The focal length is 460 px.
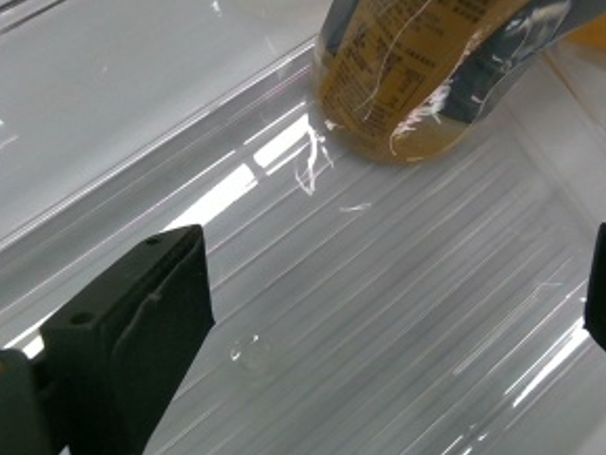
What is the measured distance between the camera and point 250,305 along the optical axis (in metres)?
0.152

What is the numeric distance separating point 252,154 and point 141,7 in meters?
0.064

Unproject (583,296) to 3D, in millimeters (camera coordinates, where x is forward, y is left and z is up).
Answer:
(158, -104, -26)

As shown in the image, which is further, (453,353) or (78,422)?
(453,353)

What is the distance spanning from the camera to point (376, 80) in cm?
10.9

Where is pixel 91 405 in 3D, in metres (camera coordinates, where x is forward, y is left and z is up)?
(0.067, 0.029, -0.025)

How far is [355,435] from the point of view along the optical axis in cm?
14.9

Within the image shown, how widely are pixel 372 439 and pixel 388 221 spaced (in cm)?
7.3

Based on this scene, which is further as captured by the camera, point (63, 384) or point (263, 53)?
point (263, 53)

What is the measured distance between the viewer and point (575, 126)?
0.545 ft

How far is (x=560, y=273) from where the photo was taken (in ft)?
0.522

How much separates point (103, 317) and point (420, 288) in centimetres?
11.4

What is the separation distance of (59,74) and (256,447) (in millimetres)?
138

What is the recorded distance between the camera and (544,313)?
0.514 ft

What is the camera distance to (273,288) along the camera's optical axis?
6.04 inches

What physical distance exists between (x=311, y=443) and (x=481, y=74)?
0.400ft

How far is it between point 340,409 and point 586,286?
0.330 feet

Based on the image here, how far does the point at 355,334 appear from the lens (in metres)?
0.153

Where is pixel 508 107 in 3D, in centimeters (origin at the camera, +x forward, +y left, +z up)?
(16.5, -7.9, 4.6)

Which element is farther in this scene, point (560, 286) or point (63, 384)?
point (560, 286)

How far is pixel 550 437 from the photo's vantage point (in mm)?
152
